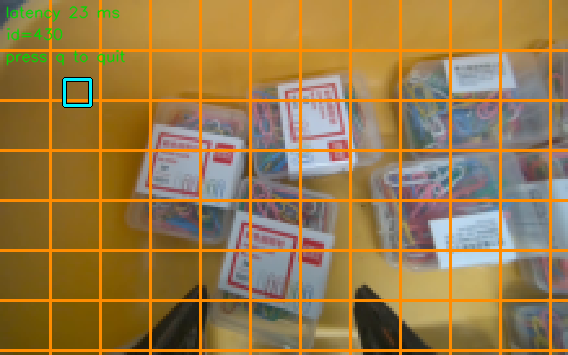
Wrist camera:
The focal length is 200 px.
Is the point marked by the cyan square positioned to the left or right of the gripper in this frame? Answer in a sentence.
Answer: Relative to the end effector, the point marked by the cyan square falls on the left.
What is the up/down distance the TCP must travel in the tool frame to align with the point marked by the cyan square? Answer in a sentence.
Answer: The end-effector-frame vertical offset from the gripper line to the point marked by the cyan square comes out to 81 millimetres up.
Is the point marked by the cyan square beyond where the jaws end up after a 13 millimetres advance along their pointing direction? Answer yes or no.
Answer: Yes
